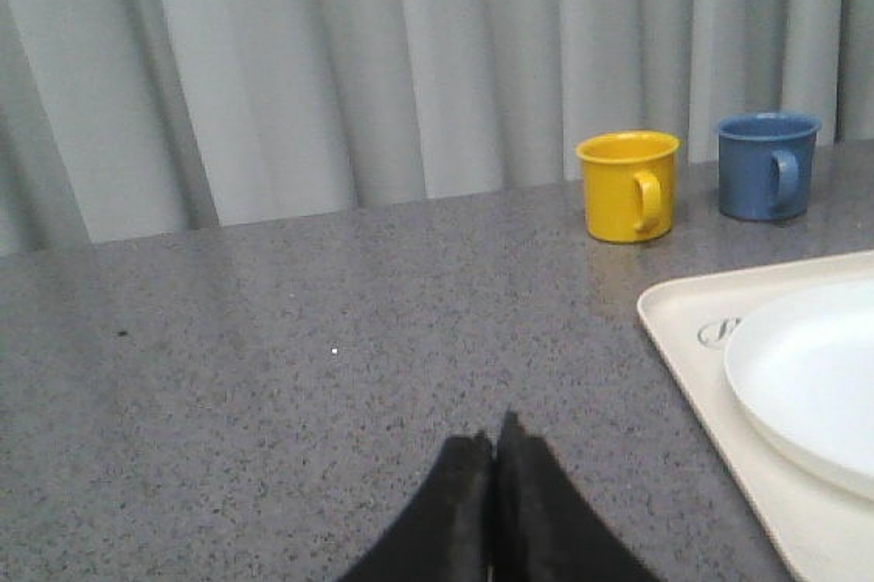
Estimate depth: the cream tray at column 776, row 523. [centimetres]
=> 28.8 centimetres
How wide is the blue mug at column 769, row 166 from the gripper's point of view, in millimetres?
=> 65 millimetres
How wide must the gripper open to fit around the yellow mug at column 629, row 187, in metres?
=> 0.067 metres
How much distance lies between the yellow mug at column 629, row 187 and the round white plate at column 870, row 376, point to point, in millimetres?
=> 227 millimetres
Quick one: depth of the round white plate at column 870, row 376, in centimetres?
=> 38.1 centimetres
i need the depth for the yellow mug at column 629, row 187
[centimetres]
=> 54.8 centimetres
